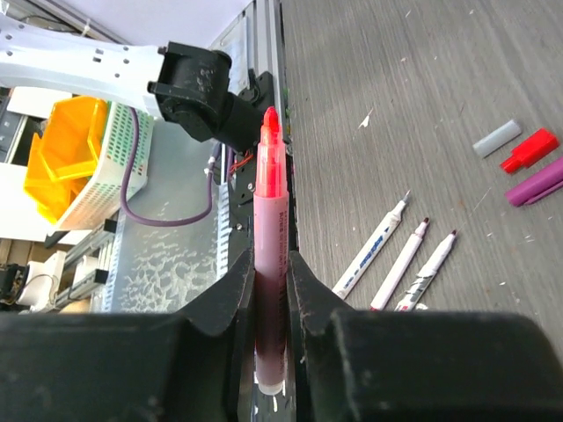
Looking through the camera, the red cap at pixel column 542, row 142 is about 8.8 in away.
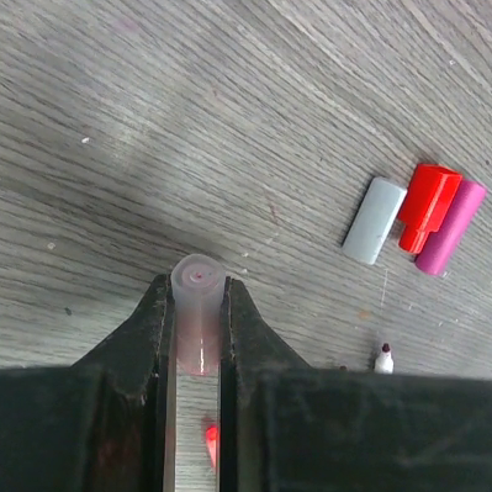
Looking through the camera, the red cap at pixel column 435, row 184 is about 6.9 in away.
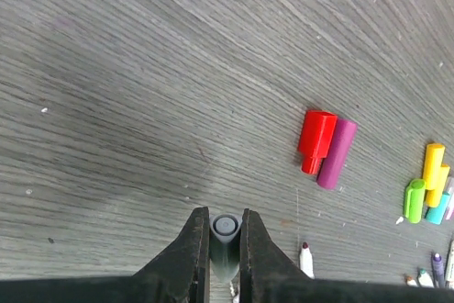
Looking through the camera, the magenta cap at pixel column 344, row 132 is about 7.9 in away.
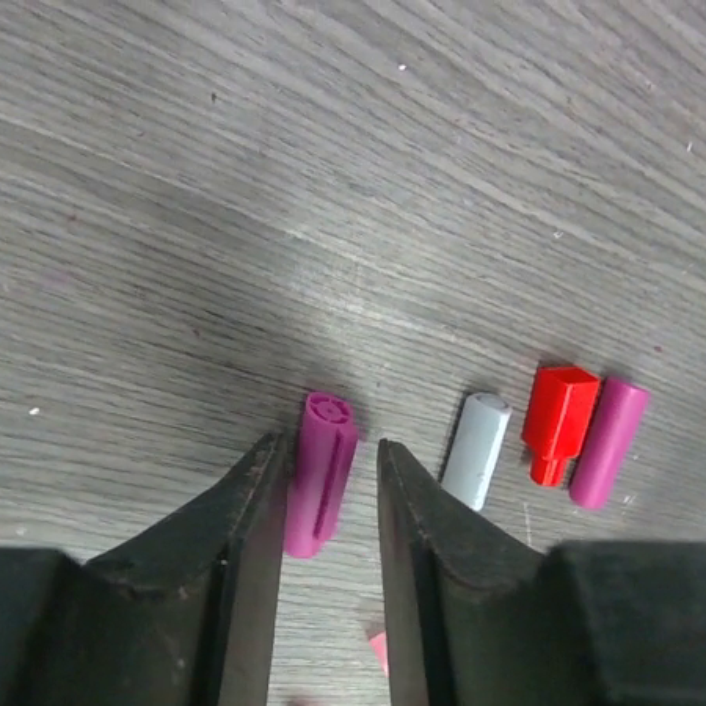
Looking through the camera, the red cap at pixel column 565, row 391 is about 6.4 in away.
